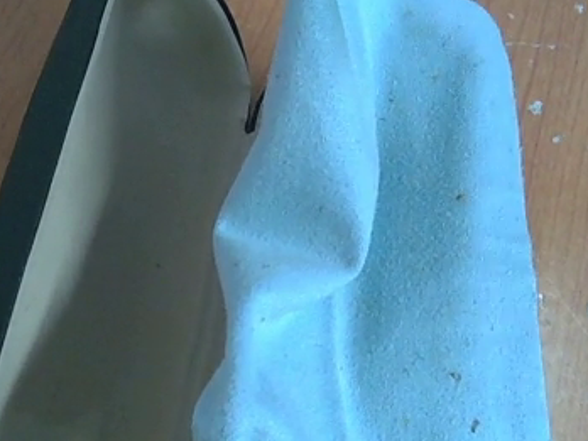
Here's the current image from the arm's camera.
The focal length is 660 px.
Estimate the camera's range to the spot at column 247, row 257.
11.4cm.
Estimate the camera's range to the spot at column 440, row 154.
14.1cm.
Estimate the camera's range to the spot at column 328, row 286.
11.6cm.
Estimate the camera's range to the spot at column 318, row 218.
11.8cm.
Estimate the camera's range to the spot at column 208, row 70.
17.6cm.
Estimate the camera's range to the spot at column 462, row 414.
11.8cm.
